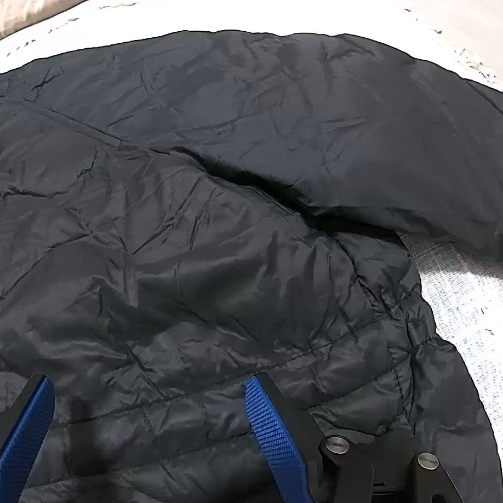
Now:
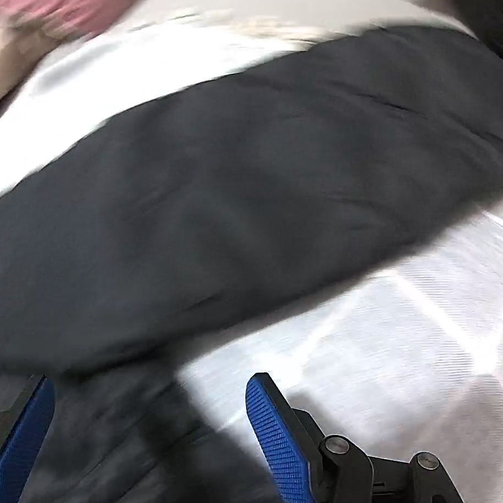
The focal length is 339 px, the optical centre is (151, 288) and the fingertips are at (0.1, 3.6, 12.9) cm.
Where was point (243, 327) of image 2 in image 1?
[455, 257]
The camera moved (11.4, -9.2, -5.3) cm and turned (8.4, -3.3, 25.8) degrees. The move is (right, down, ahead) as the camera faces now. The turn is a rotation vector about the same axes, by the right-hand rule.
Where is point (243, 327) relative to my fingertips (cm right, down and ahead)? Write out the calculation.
Match in image 1: (455, 257)
Lens distortion: too large to triangulate
Depth by eye ~ 16.6 cm
Right of the camera = (x - centre x) * depth / focal length = (243 - 151) * 16.6 / 339 = 4.5 cm
Down from the camera = (y - centre y) * depth / focal length = (327 - 288) * 16.6 / 339 = 1.9 cm
From the fingertips = (right, down, depth) - fingertips = (4.5, 1.9, 16.6) - (0.1, 3.6, 12.9) = (4.4, -1.7, 3.7) cm
If I closed now, would that point be between the fingertips? no
